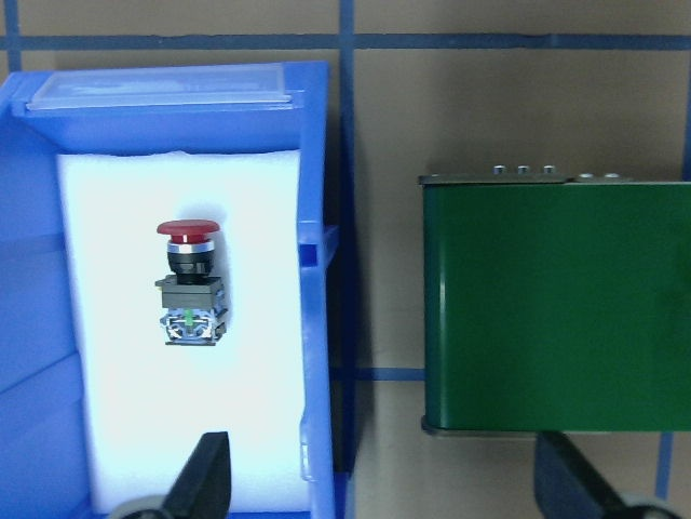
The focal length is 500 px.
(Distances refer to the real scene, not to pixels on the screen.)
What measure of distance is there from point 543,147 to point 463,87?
7.0 centimetres

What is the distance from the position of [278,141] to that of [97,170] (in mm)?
124

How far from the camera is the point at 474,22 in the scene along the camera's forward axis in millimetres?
341

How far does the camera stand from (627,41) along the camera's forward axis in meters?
0.339

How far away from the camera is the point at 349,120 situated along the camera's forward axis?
1.158ft

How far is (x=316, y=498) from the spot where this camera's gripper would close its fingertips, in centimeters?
10.4

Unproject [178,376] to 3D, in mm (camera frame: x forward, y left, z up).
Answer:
(351, 119, -81)

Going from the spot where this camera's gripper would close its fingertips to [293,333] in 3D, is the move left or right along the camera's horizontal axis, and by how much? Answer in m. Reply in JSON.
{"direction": "left", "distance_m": 0.050}

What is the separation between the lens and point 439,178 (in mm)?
288

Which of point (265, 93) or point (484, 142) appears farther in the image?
point (484, 142)

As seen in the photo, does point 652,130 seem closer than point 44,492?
No

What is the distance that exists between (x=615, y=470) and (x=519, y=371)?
0.162 metres

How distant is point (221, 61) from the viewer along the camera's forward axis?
351 mm

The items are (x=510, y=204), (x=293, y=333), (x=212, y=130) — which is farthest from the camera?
(x=293, y=333)

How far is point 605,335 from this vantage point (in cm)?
29.7

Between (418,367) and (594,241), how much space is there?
0.504 feet

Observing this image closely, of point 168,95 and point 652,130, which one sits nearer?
point 168,95

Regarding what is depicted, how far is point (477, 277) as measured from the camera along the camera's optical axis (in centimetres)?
29.5

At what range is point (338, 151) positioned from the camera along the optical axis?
356mm

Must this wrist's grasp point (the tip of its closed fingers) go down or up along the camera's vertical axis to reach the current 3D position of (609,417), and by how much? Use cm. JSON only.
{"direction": "down", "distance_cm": 3.7}

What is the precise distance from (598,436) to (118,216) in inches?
15.14

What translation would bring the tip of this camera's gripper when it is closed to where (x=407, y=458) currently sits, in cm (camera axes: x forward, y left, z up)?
(22.7, -3.3, -9.5)

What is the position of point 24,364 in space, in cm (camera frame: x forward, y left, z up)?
(30.2, 19.6, -6.2)

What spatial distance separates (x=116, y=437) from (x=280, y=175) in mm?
221

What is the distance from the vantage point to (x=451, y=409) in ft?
1.002

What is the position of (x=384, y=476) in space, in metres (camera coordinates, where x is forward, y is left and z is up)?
(0.389, -0.028, -0.167)

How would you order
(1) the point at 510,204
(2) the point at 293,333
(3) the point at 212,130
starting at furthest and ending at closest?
(2) the point at 293,333, (3) the point at 212,130, (1) the point at 510,204
